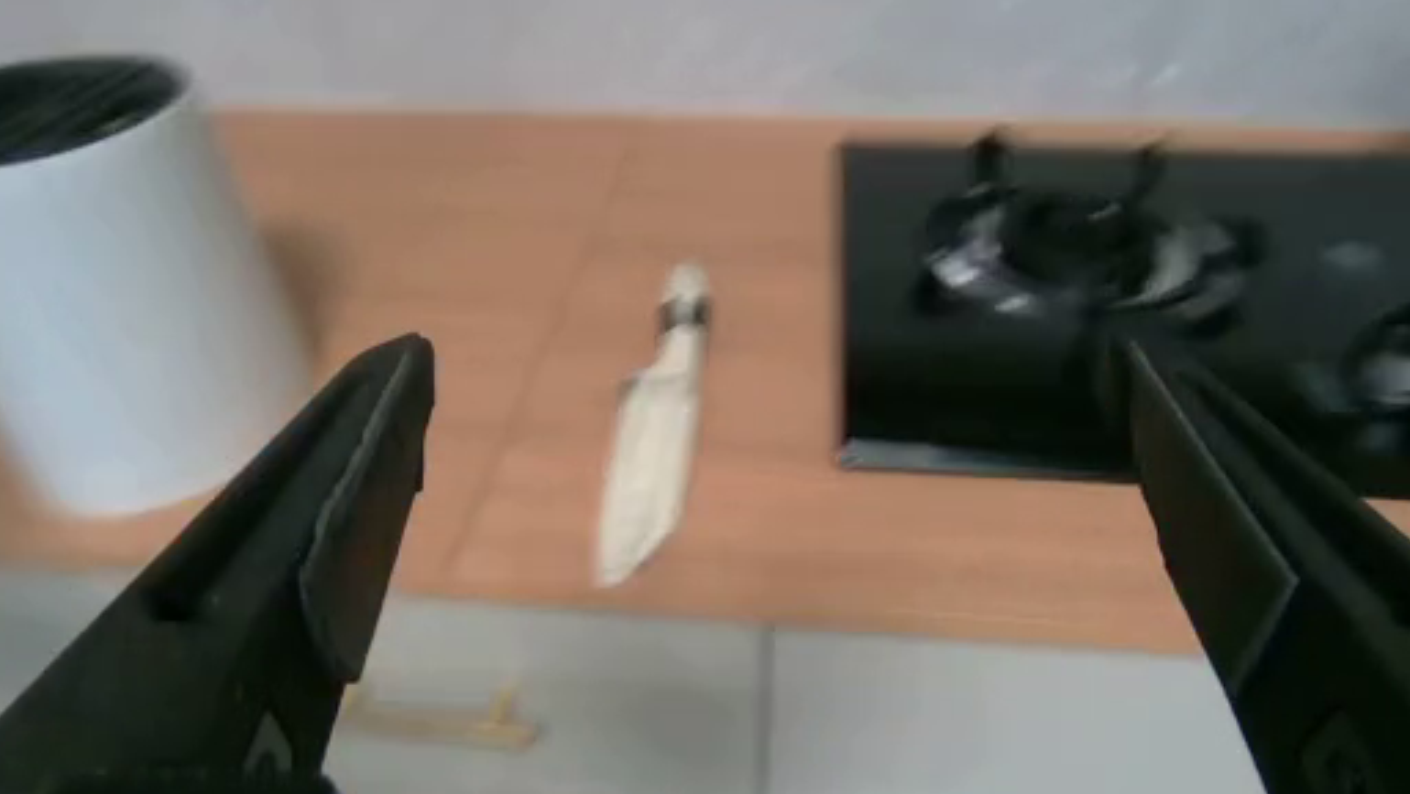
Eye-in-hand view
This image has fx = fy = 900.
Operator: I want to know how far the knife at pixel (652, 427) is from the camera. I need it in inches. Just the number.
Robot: 19.4
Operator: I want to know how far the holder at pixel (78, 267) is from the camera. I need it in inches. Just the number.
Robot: 15.7
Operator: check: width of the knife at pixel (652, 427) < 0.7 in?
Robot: No
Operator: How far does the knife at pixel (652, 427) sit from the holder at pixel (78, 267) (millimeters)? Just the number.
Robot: 279
